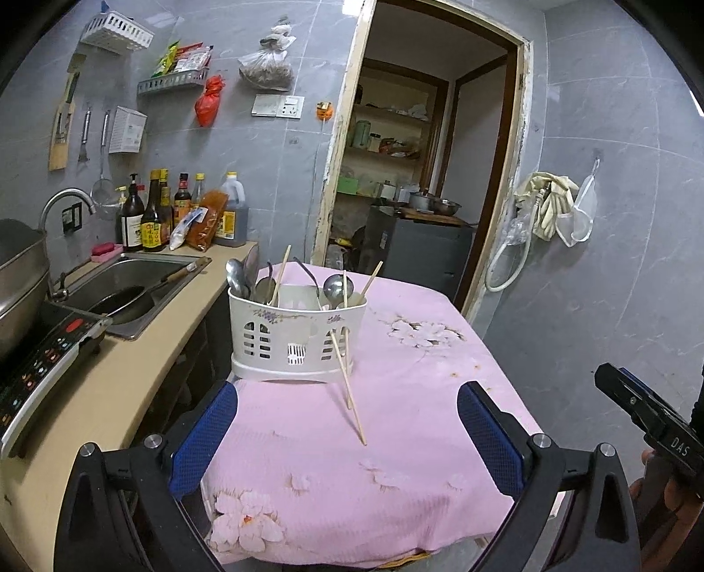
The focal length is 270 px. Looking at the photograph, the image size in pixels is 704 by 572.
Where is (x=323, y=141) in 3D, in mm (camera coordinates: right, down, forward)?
(-95, -500, 845)

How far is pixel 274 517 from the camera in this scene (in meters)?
0.176

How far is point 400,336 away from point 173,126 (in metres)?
1.059

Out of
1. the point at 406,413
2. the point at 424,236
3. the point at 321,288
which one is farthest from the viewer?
the point at 424,236

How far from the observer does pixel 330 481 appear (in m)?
0.222

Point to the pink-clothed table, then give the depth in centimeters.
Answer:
(396,441), 29.6 centimeters

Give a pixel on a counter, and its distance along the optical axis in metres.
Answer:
(131, 366), 0.295 metres

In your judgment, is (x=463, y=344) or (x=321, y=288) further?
(x=463, y=344)

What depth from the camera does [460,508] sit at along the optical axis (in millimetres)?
191

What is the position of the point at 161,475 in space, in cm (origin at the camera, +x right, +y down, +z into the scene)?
(-5.1, 4.9, 4.6)

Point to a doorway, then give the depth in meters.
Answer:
(423, 185), 2.095 meters

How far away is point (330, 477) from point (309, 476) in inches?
0.88

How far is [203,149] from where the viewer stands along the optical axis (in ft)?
2.588

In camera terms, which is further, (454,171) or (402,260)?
(454,171)

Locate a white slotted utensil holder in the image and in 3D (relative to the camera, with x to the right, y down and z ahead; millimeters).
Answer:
[297,342], at (-72, 73, 348)

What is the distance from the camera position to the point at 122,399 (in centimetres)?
24.0

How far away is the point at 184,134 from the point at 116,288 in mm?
597

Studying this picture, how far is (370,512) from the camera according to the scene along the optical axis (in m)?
0.189

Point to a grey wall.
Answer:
[617,264]

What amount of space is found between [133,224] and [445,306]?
3.272 feet

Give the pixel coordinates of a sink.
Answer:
(124,282)

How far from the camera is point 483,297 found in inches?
44.86

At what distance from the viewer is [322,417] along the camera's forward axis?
0.320m
